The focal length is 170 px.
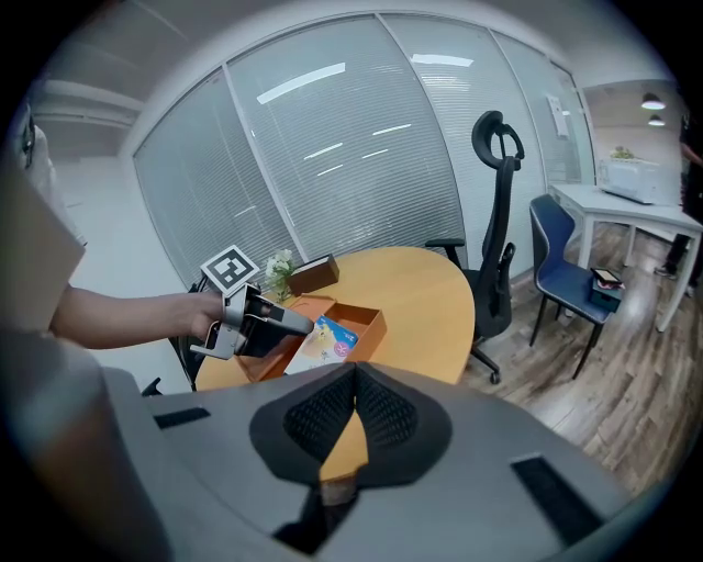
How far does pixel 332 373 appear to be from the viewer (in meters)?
0.09

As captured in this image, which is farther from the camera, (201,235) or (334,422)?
(201,235)

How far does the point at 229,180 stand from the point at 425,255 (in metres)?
1.21

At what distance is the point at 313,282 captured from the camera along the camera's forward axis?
66.5 centimetres

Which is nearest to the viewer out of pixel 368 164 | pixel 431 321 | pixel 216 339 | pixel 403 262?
pixel 216 339

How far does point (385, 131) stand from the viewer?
74.5 cm

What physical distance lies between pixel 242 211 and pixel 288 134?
21.46 inches

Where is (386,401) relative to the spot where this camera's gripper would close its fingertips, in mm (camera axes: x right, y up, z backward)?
(23, -8, 33)

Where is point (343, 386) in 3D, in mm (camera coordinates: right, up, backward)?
(-7, -64, -92)

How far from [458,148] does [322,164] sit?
854mm

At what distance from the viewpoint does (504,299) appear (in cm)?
51.9

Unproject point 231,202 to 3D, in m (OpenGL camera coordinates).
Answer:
(-0.787, 0.511, -0.861)

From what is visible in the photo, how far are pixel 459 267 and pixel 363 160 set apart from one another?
868mm

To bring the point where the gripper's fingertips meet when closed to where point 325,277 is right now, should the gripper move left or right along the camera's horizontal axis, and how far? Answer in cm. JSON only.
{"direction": "left", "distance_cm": 10.6}

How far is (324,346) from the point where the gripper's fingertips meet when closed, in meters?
0.16

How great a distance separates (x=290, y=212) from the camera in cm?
92.0

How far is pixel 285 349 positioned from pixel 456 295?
38.0 cm

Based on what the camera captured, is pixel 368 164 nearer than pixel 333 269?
No

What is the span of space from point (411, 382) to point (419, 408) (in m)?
0.02

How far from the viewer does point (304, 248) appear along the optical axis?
3.331 feet

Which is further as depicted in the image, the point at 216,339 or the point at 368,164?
the point at 368,164

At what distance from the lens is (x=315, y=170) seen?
83.0 cm

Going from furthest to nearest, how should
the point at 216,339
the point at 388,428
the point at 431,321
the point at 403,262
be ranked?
the point at 403,262
the point at 431,321
the point at 216,339
the point at 388,428

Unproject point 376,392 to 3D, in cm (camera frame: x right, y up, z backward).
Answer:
(1.2, -6.2, -8.2)

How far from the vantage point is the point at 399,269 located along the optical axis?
568mm

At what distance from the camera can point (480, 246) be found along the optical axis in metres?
1.03

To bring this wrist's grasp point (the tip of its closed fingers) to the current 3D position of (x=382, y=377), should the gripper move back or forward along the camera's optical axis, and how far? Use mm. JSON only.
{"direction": "back", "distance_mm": 22}
